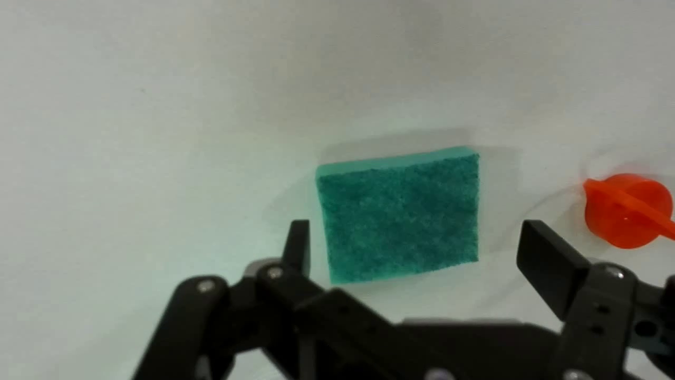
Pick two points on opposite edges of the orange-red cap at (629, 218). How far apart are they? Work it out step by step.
True span ≈ 4.3 cm
Endpoints: (625, 173), (632, 248)
Span in the image = sqrt((632 - 625)^2 + (248 - 173)^2) = 75 px
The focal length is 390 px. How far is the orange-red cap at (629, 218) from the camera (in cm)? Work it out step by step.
Depth = focal length * true span / span in the image = 390 * 4.3 / 75 = 22.4 cm
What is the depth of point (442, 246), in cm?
20.1
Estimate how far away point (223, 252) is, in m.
0.217
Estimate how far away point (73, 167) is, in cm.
19.5
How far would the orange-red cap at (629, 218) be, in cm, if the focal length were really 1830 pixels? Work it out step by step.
Depth = focal length * true span / span in the image = 1830 * 4.3 / 75 = 104.9 cm
